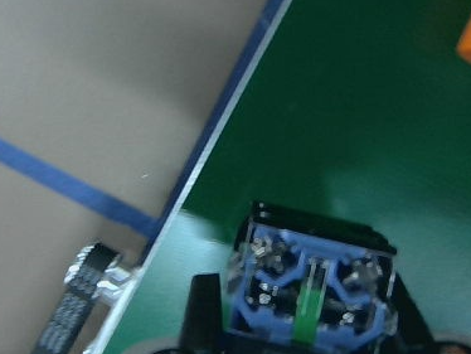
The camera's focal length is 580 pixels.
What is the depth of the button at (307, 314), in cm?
13.4
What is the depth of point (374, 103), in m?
0.18
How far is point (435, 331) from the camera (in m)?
0.19
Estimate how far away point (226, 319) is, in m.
0.14
